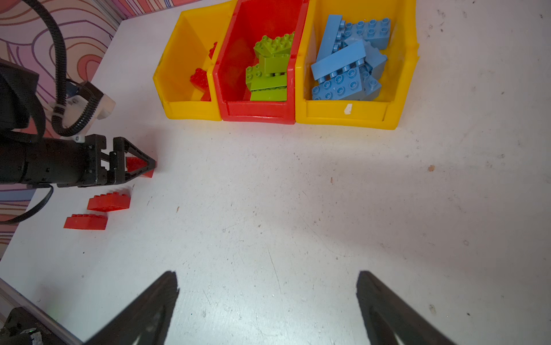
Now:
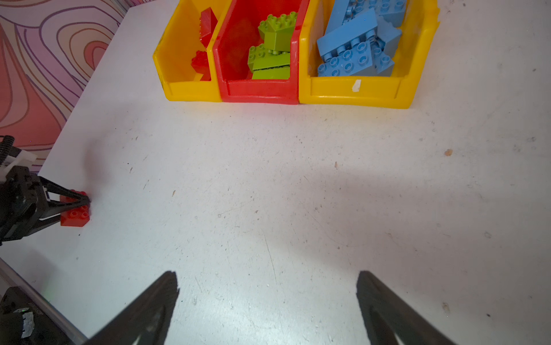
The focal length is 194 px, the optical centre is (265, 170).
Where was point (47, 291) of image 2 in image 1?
[54, 310]
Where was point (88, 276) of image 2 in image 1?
[95, 293]
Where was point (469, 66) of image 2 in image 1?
[447, 88]
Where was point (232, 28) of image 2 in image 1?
[230, 52]
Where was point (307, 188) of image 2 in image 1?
[306, 203]
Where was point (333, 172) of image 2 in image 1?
[330, 187]
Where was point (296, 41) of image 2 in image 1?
[292, 69]
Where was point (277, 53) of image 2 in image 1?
[274, 74]
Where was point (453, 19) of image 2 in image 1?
[432, 43]
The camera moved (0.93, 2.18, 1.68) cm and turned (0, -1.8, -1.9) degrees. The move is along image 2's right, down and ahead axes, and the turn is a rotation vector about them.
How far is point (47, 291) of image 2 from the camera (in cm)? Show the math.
Same point in image 1: (54, 310)
Lens distortion: small, but non-square pixels can throw off triangulation
Depth ≈ 33.6 cm
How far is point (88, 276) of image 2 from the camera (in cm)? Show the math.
Same point in image 1: (95, 293)
Lens distortion: small, but non-square pixels can throw off triangulation
Depth ≈ 31.4 cm
